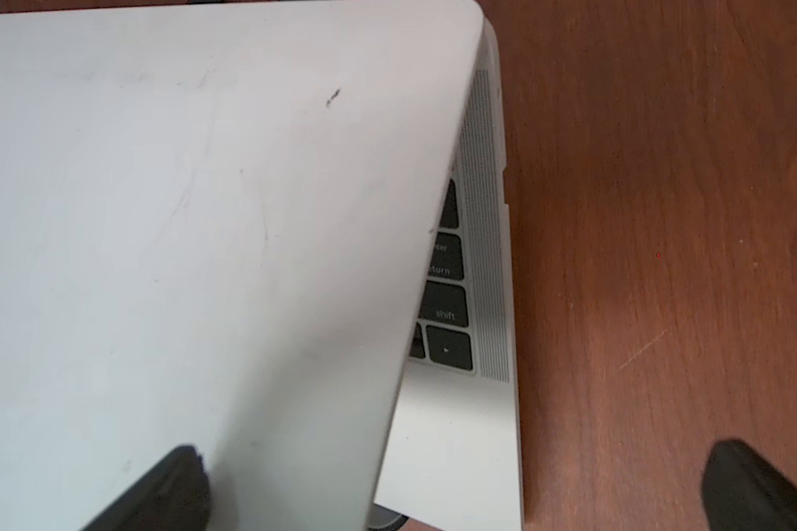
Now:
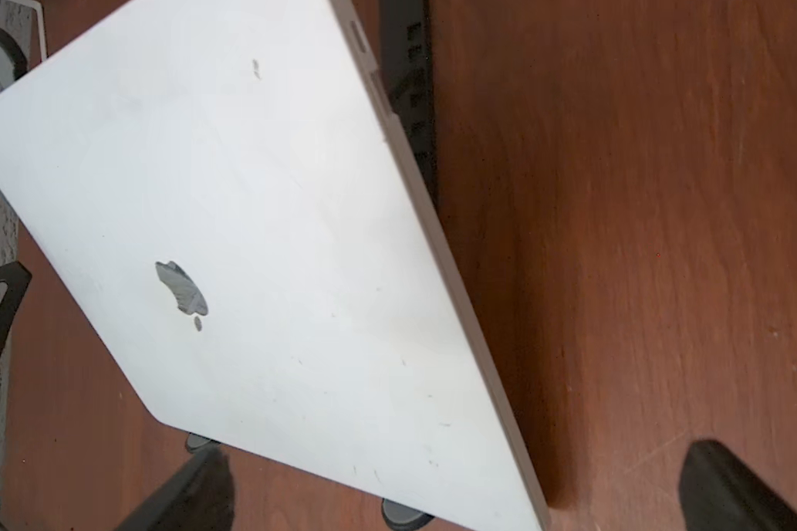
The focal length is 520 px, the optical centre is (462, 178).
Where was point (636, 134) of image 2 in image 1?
[629, 89]
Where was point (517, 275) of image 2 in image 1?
[520, 212]
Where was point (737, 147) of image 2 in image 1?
[711, 99]
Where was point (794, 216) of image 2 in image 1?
[754, 150]
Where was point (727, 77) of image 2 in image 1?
[704, 45]
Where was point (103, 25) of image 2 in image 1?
moved
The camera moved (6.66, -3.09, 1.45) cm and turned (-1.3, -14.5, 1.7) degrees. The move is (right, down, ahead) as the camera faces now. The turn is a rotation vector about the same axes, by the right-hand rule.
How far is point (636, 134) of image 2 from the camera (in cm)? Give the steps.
Match in image 1: (629, 89)
Lens distortion: small
Corrected for the turn = (629, 89) rotated by (1.3, 14.5, -1.7) degrees = (789, 57)
Disparity in x = 789 − 636 = 153 px
Pixels from centre = 789 − 462 = 327 px
Depth = (focal length × move right − pixels from centre × move ahead) / disparity = (520 × 6.66 − 327 × 1.45) / 153 = (3463.2 − 474.15) / 153 = 2989.05 / 153 = 19.5 cm
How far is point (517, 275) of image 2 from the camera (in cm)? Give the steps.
Match in image 1: (520, 212)
Lens distortion: small
Corrected for the turn = (520, 212) rotated by (1.3, 14.5, -1.7) degrees = (661, 198)
Disparity in x = 661 − 517 = 144 px
Pixels from centre = 661 − 462 = 199 px
Depth = (focal length × move right − pixels from centre × move ahead) / disparity = (520 × 6.66 − 199 × 1.45) / 144 = (3463.2 − 288.55) / 144 = 3174.65 / 144 = 22.0 cm
